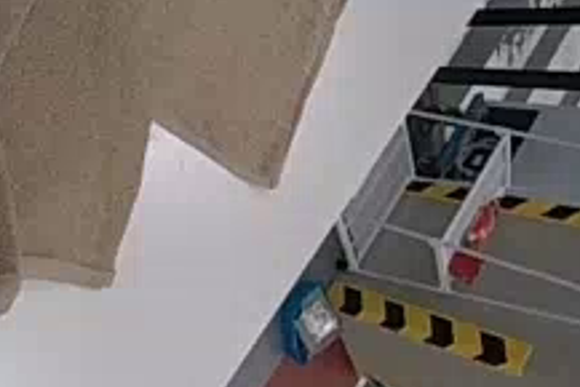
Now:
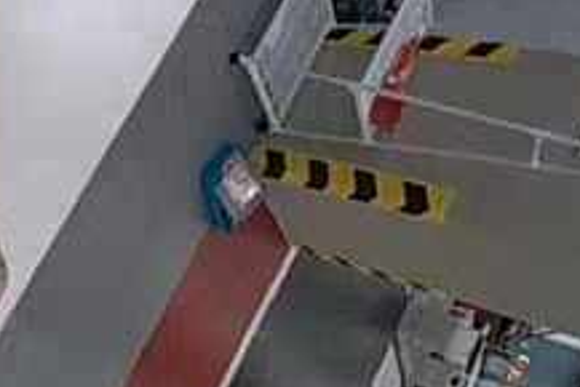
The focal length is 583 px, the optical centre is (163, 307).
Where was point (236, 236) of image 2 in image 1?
[309, 366]
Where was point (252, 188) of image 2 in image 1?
[329, 323]
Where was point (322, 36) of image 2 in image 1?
[401, 187]
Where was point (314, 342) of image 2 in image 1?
out of view
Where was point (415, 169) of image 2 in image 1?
[493, 321]
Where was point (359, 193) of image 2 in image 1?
[435, 338]
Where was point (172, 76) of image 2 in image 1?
hidden
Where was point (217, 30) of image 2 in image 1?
hidden
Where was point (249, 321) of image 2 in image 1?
out of view
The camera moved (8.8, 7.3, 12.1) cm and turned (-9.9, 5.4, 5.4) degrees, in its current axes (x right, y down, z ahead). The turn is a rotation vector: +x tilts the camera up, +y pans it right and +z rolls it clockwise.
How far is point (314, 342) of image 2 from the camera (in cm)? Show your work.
In image 1: out of view, so can't triangulate
Depth by eye: about 413.9 cm
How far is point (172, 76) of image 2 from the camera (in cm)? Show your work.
In image 1: hidden, so can't triangulate
Depth by eye: about 185.8 cm
